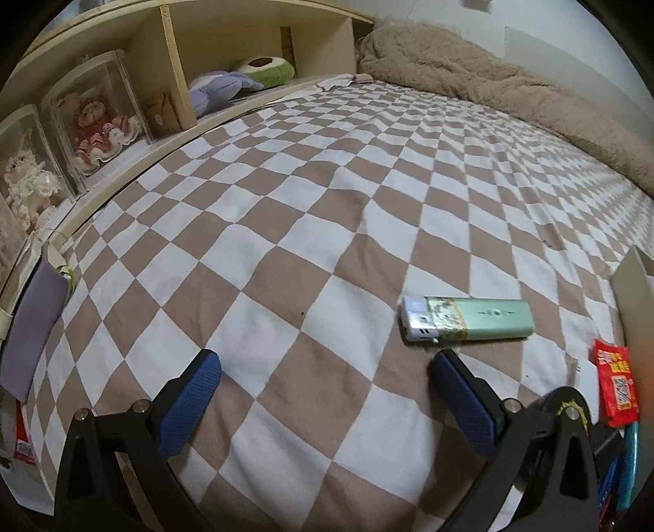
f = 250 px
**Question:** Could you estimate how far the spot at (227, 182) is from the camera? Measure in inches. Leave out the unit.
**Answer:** 8.2

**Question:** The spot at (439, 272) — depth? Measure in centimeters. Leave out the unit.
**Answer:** 13.8

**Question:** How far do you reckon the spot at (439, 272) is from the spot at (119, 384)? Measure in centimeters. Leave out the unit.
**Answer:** 19.1

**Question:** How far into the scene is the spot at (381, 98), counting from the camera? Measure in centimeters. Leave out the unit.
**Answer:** 46.0

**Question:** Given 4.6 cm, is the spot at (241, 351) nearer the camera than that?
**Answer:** no

